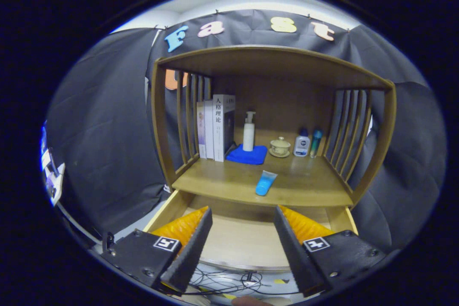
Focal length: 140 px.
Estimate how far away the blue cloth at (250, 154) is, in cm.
51.5
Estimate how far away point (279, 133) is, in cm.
55.6
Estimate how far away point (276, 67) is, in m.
0.309
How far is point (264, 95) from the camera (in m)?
0.496
